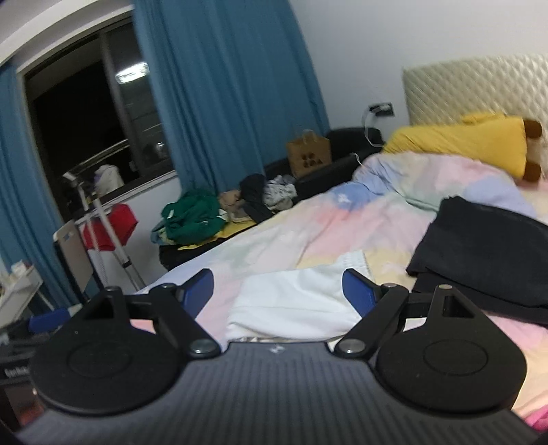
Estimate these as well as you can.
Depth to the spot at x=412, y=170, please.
32.7 in, roughly.
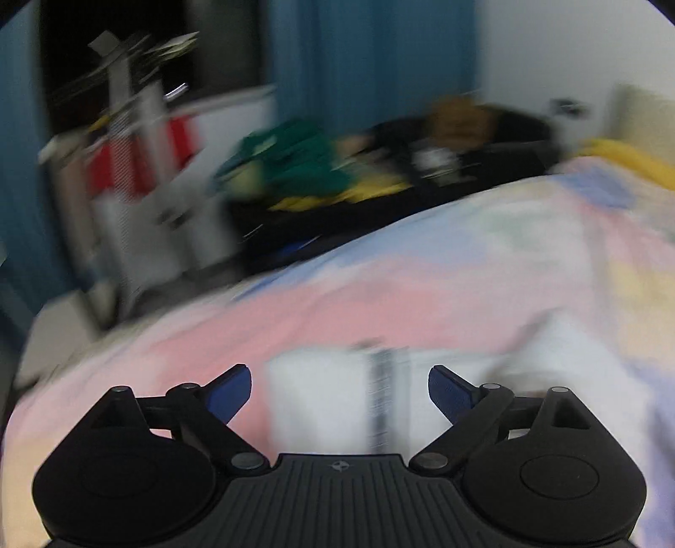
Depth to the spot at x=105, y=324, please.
27.9 in, roughly.
